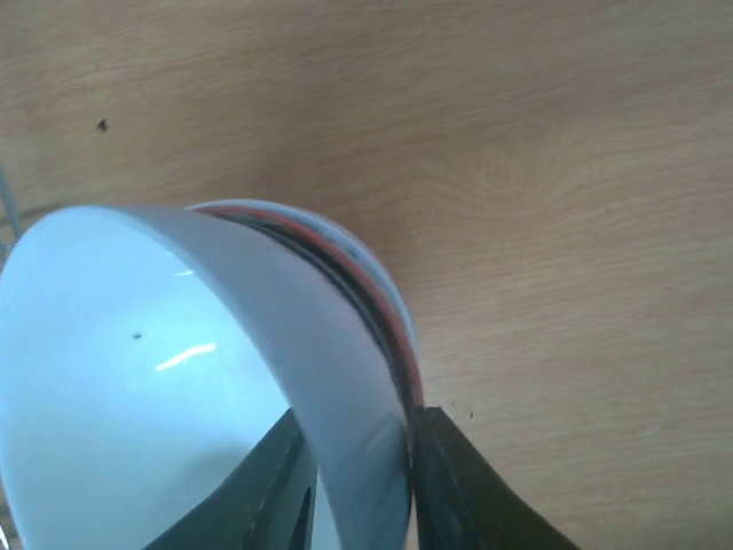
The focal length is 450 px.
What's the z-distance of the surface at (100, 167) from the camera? I'd say 0.232 m.
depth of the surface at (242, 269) Estimated at 0.088 m.
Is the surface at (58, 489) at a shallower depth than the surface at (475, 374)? Yes
